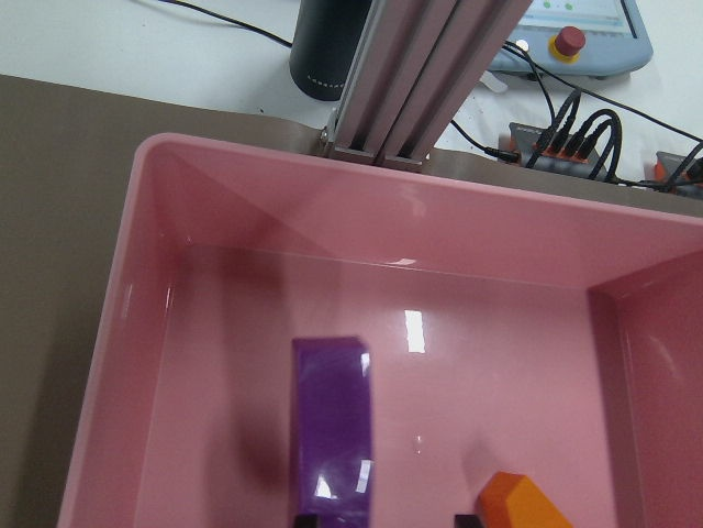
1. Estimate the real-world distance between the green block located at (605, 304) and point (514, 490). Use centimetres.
I don't see the green block anywhere in the frame.
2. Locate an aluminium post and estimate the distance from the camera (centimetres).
(423, 77), 26.6cm
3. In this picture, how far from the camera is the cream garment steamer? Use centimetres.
I can't spot any cream garment steamer.
